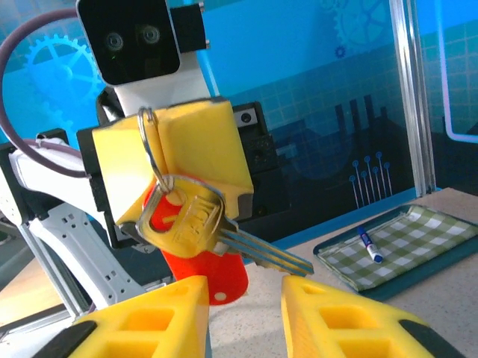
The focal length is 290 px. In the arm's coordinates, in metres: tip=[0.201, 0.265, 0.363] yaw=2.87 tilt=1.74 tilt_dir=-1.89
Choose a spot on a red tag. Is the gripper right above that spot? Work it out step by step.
Red tag: at (225, 271)
Spot straight below the gripper: (244, 290)
Gap right in the picture ≈ -0.003 m
Gap up in the picture ≈ 0.000 m
Picture right, in the arm's axes = (cos(yaw), sin(yaw)) = (cos(2.87), sin(2.87)) = (-0.963, 0.268)
Picture up, in the arm's axes = (-sin(yaw), cos(yaw)) = (-0.268, -0.963)
Move = gap right · picture right + gap up · picture up = -0.003 · (-0.963, 0.268) + 0.000 · (-0.268, -0.963) = (0.003, -0.001) m
New position = tip + move = (0.201, 0.265) + (0.003, -0.001) = (0.204, 0.264) m
Distance to move = √(0.003² + (-0.001)²) = 0.003 m
Lined up (within 0.02 m)? 0.003 < 0.02, so yes
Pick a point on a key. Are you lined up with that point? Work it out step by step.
Key: at (202, 227)
Spot straight below the gripper: (244, 290)
Gap right in the picture ≈ -0.005 m
Gap up in the picture ≈ -0.005 m (as if seen from straight overhead; perspective puts the point's pixel above the landing spot)
Picture right, in the arm's axes = (cos(yaw), sin(yaw)) = (cos(2.87), sin(2.87)) = (-0.963, 0.268)
Picture up, in the arm's axes = (-sin(yaw), cos(yaw)) = (-0.268, -0.963)
Move = gap right · picture right + gap up · picture up = -0.005 · (-0.963, 0.268) + (-0.005) · (-0.268, -0.963) = (0.006, 0.003) m
New position = tip + move = (0.201, 0.265) + (0.006, 0.003) = (0.207, 0.268) m
Distance to move = √(0.006² + 0.003²) = 0.007 m
Lined up (within 0.02 m)? 0.007 < 0.02, so yes
